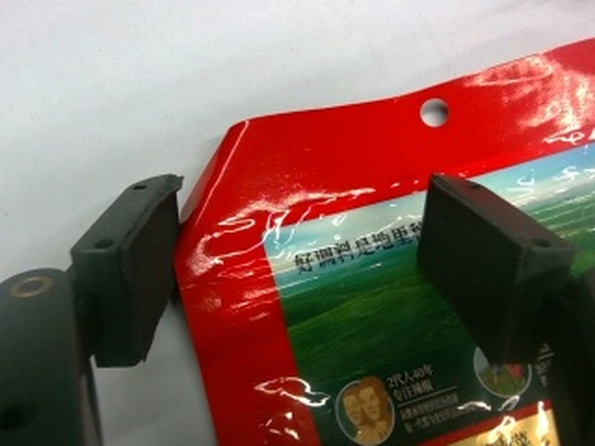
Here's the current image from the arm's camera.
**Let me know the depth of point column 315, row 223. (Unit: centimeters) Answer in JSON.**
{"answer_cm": 9.9}

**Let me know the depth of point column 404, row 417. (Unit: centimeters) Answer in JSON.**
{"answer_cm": 9.1}

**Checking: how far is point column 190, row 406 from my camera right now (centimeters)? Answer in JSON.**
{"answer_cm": 9.0}

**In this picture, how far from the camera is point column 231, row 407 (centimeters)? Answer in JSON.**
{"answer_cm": 8.8}

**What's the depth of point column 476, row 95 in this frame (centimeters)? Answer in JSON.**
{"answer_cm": 11.5}

